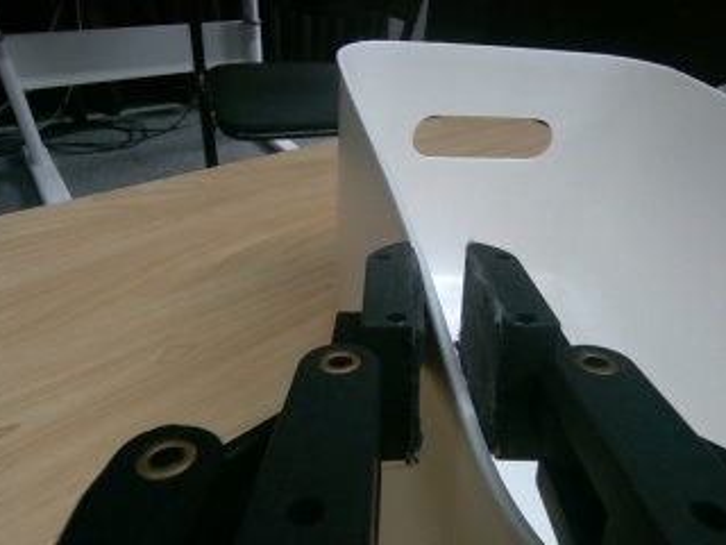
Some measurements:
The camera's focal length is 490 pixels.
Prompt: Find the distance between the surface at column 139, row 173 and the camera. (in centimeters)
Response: 163.8

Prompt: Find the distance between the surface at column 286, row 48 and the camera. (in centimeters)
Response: 214.5

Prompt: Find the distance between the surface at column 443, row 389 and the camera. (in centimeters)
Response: 8.6

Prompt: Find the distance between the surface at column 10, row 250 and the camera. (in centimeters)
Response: 33.1

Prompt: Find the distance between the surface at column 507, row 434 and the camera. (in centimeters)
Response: 8.0

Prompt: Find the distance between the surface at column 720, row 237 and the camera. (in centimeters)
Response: 24.2

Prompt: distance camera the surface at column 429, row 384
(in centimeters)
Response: 9.2

